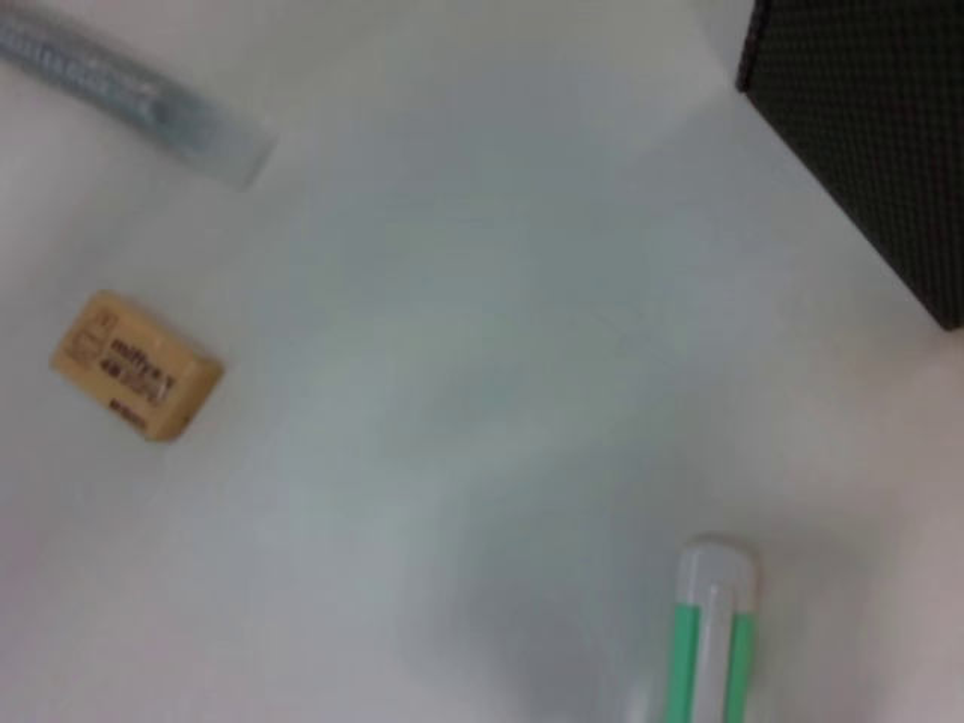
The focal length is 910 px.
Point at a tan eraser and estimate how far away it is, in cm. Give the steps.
Position in the image: (137, 366)
Edges: (72, 322), (197, 411)
Size in the image = sqrt((197 - 72)**2 + (411 - 322)**2) = 153 px
Actual size ~ 3.4 cm
Depth = focal length * actual size / size in the image = 910 * 3.4 / 153 = 20.2 cm
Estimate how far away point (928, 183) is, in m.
0.153
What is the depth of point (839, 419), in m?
0.192
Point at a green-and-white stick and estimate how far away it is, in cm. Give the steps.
Position in the image: (711, 640)
Edges: (674, 628), (755, 635)
Size in the image = sqrt((755 - 674)**2 + (635 - 628)**2) = 81 px
Actual size ~ 1.6 cm
Depth = focal length * actual size / size in the image = 910 * 1.6 / 81 = 18.0 cm
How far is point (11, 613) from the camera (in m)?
0.215
